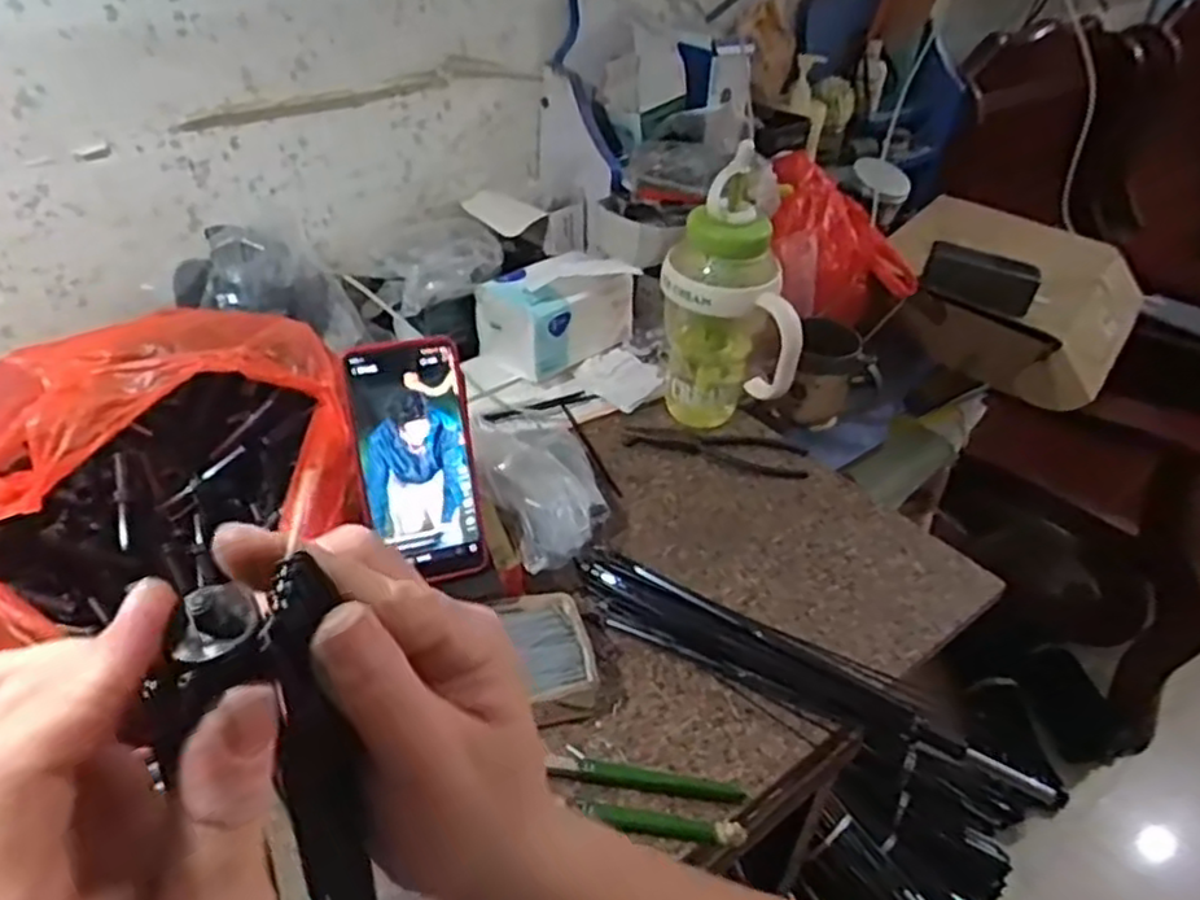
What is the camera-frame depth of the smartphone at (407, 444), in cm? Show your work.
Edges: (399, 341), (433, 581)
True size parallel to the image plane ~ 16.3 cm
Size in the image = sqrt((433 - 399)**2 + (581 - 341)**2) = 242 px
Focal length ~ 840 px
Depth = focal length * true size / size in the image = 840 * 16.3 / 242 = 56.6 cm
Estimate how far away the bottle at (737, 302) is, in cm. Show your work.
Edges: (744, 139), (757, 399)
True size parallel to the image plane ~ 23.9 cm
Size in the image = sqrt((757 - 744)**2 + (399 - 139)**2) = 260 px
Depth = focal length * true size / size in the image = 840 * 23.9 / 260 = 77.2 cm
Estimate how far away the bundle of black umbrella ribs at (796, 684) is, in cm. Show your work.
Edges: (580, 576), (1063, 791)
True size parallel to the image plane ~ 37.6 cm
Size in the image = sqrt((1063 - 580)**2 + (791 - 576)**2) = 529 px
Depth = focal length * true size / size in the image = 840 * 37.6 / 529 = 59.7 cm
